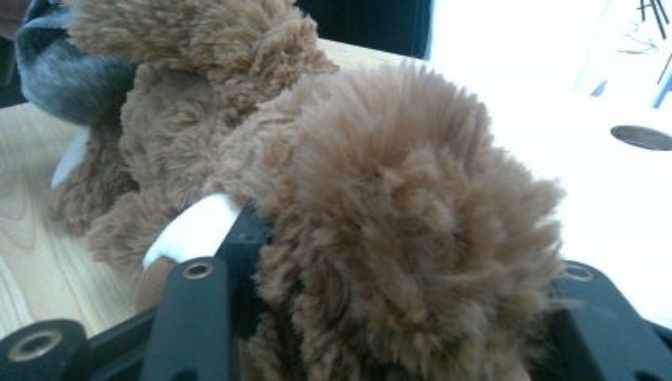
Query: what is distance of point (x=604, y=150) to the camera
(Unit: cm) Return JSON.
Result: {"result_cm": 29.3}
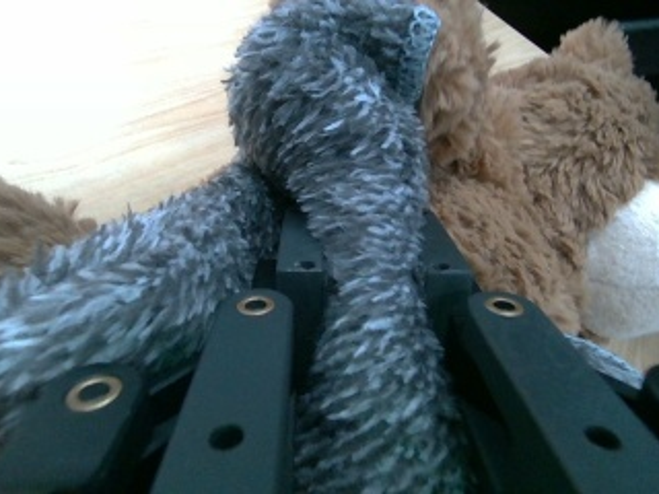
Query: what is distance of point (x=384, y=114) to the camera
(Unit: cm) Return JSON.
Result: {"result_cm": 9.5}
